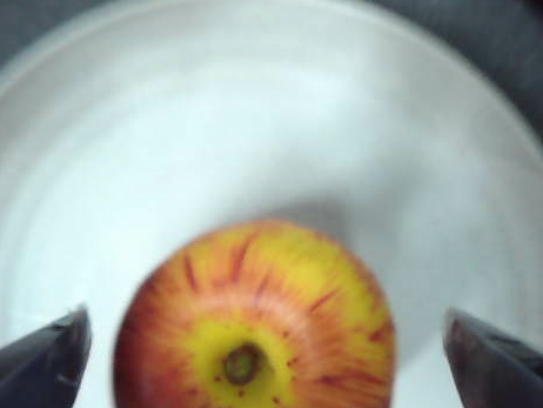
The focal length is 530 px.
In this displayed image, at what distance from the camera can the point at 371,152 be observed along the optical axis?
6.50 inches

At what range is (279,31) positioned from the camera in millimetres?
154

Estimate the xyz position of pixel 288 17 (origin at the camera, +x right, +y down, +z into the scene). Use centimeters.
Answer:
(0.5, -5.2, 15.1)

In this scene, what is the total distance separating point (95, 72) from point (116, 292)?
0.07 m

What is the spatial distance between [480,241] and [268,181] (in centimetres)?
6.7

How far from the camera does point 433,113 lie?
15.4cm

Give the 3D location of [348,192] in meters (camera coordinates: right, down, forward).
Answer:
(0.024, -0.004, 0.167)

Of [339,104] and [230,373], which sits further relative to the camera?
[339,104]

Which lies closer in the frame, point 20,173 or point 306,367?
point 306,367

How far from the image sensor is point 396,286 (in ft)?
0.55

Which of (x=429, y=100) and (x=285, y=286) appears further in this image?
(x=429, y=100)

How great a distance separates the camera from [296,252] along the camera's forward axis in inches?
4.32

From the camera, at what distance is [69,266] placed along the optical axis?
0.543 ft

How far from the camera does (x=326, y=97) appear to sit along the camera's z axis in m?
0.16

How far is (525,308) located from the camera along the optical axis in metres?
0.16

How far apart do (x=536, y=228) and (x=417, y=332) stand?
4.7 centimetres

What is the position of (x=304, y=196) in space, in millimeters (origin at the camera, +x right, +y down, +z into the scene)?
(11, -2, 168)

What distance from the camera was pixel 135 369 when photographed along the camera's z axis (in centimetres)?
10.9

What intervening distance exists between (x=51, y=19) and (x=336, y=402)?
14.7cm

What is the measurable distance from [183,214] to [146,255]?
0.058 feet

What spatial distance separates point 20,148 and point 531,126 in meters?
0.16
